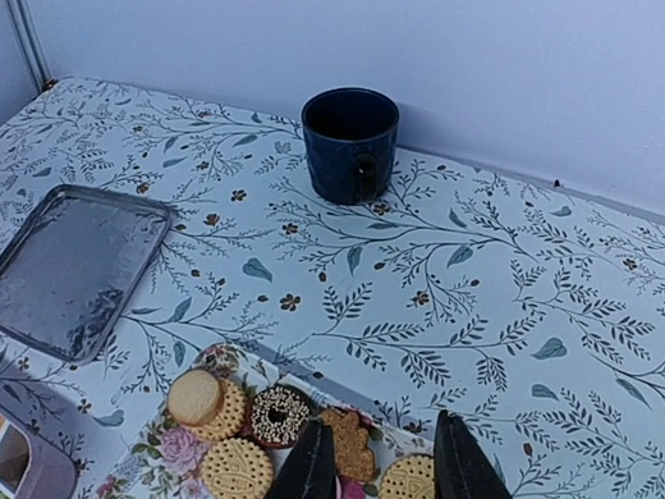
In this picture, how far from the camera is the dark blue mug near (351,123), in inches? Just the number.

17.1

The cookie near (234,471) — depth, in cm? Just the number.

23.6

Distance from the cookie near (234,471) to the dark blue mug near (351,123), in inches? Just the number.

13.0

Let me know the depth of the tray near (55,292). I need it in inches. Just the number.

12.9

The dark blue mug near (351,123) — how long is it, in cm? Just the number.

11.4

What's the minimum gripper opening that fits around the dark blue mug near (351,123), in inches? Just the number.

3.1

